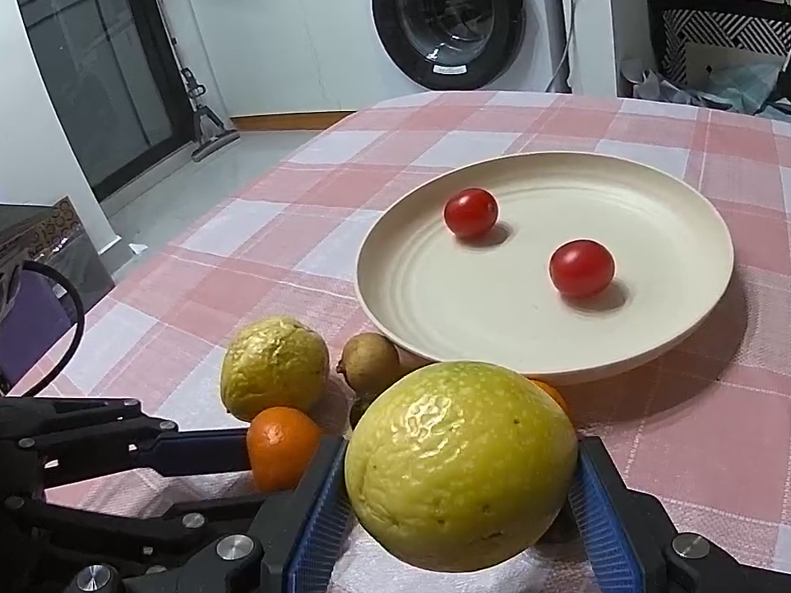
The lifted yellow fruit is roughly 0.05 metres across.
